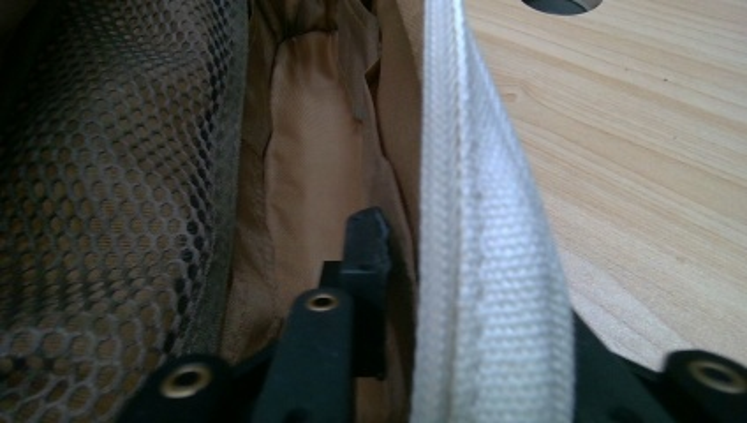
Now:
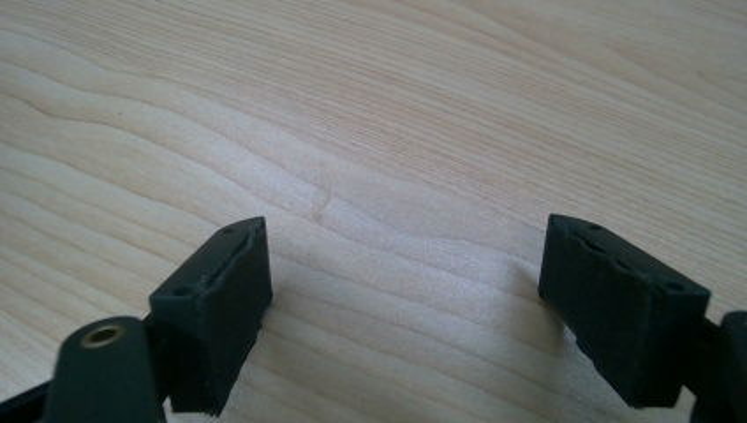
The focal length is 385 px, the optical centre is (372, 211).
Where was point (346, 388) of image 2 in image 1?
out of view
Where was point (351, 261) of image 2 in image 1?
out of view
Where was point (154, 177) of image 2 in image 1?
out of view
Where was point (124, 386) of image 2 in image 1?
on the gripper
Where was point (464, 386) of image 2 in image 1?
out of view
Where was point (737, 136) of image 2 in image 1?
out of view
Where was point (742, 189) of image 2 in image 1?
out of view
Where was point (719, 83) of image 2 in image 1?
out of view
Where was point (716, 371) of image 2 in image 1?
on the gripper
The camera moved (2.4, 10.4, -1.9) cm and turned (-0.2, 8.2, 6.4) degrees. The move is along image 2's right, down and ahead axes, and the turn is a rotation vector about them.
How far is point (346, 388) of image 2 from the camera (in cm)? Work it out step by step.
Same point in image 1: out of view, so can't triangulate
Depth ≈ 9.4 cm
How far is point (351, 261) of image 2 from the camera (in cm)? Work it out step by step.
Same point in image 1: out of view, so can't triangulate
Depth ≈ 11.0 cm
